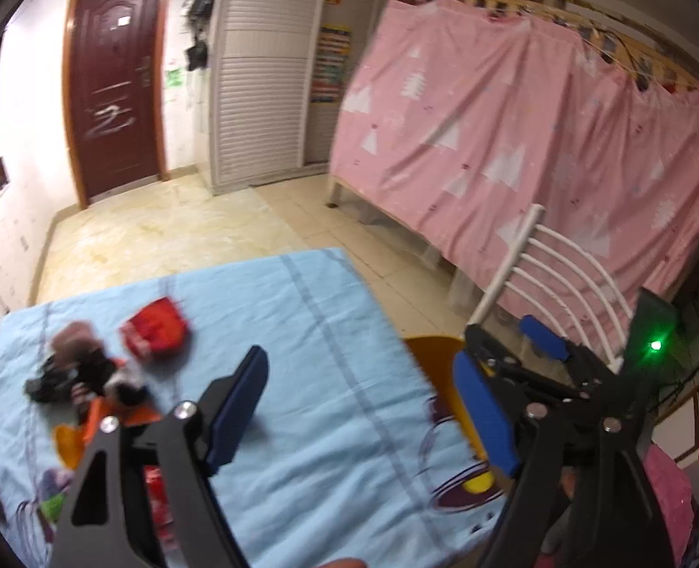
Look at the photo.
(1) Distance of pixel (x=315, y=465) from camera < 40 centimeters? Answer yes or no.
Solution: Yes
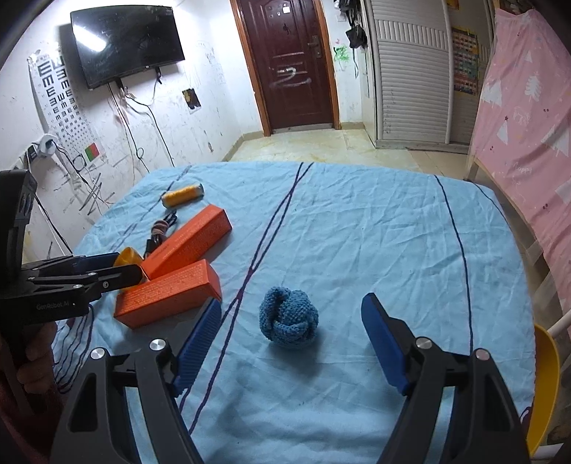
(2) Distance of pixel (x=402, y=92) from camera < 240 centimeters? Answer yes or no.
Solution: Yes
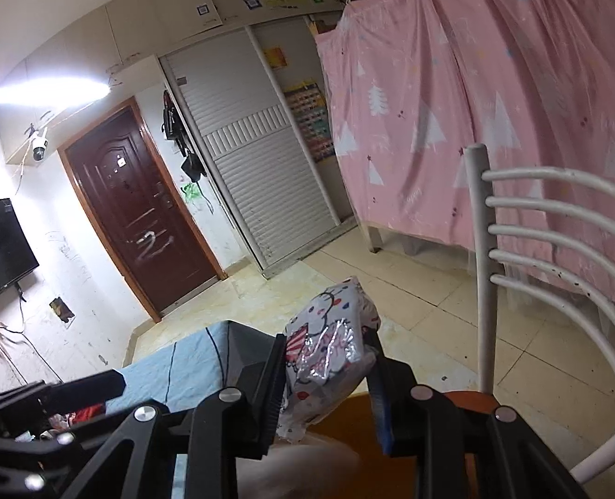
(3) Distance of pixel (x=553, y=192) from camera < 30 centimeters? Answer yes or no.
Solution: No
